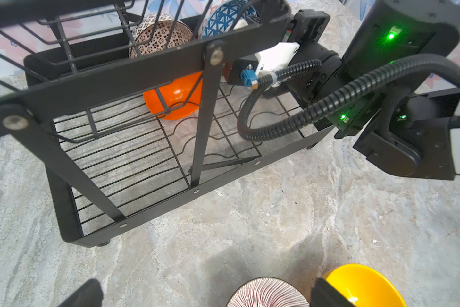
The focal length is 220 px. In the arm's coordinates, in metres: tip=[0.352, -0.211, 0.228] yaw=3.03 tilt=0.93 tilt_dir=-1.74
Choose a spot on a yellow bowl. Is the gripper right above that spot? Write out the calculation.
Yellow bowl: at (357, 280)
Where the gripper would land: (190, 284)
Gap right in the picture ≈ 0.210 m
Gap up in the picture ≈ 0.002 m
Picture right, in the arm's axes = (cos(yaw), sin(yaw)) = (cos(3.03), sin(3.03)) = (-0.994, 0.111)
Picture up, in the arm's axes = (-sin(yaw), cos(yaw)) = (-0.111, -0.994)
Move = gap right * picture right + gap up * picture up = 0.210 * (-0.994, 0.111) + 0.002 * (-0.111, -0.994) = (-0.209, 0.021) m
New position = tip + move = (0.352, -0.211) + (-0.209, 0.021) = (0.143, -0.190) m
Length of the move = sqrt((-0.209)^2 + 0.021^2) = 0.210 m
Lined up (within 0.02 m)? 0.210 >= 0.02, so no
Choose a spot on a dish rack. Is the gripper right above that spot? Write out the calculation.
Dish rack: at (129, 163)
Where the gripper would land: (190, 284)
Gap right in the picture ≈ -0.101 m
Gap up in the picture ≈ 0.159 m
Picture right, in the arm's axes = (cos(yaw), sin(yaw)) = (cos(3.03), sin(3.03)) = (-0.994, 0.111)
Picture up, in the arm's axes = (-sin(yaw), cos(yaw)) = (-0.111, -0.994)
Move = gap right * picture right + gap up * picture up = -0.101 * (-0.994, 0.111) + 0.159 * (-0.111, -0.994) = (0.083, -0.169) m
New position = tip + move = (0.352, -0.211) + (0.083, -0.169) = (0.435, -0.380) m
Length of the move = sqrt(0.083^2 + (-0.169)^2) = 0.188 m
Lined up (within 0.02 m)? 0.188 >= 0.02, so no
